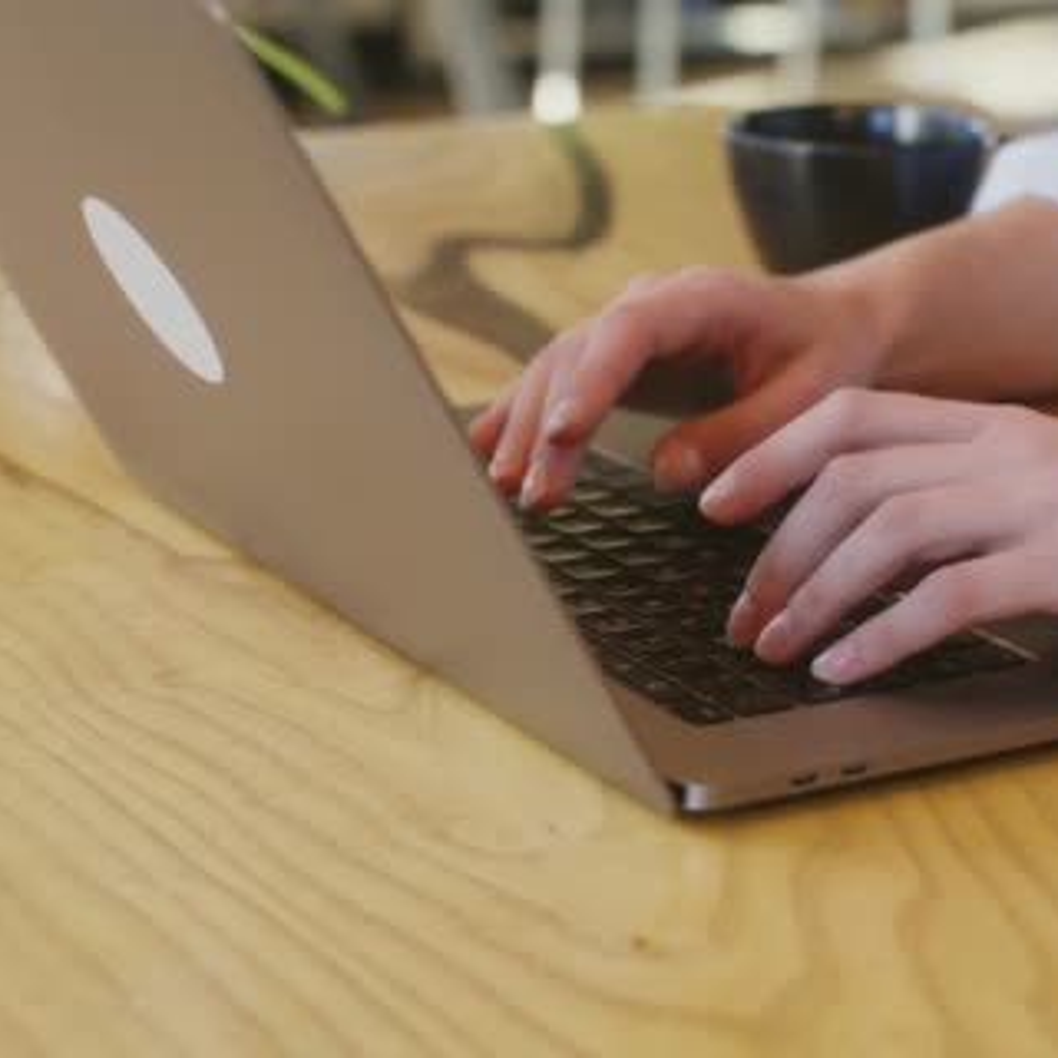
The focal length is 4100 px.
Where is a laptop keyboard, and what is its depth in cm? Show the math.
Pixel: (689, 603)
Edges: (524, 530), (1019, 662)
Size in the image = sqrt((1019 - 524)^2 + (662 - 530)^2) = 512 px
Physical size: about 14.2 cm
Distance = focal length * physical size / size in the image = 4100 * 14.2 / 512 = 113.7 cm
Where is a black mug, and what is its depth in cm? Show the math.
Pixel: (851, 176)
Edges: (738, 193), (993, 153)
Size in the image = sqrt((993 - 738)^2 + (193 - 153)^2) = 258 px
Physical size: about 9.3 cm
Distance = focal length * physical size / size in the image = 4100 * 9.3 / 258 = 147.8 cm
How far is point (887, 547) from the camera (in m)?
1.072
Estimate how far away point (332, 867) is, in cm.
99.6
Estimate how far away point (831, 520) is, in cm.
108.3
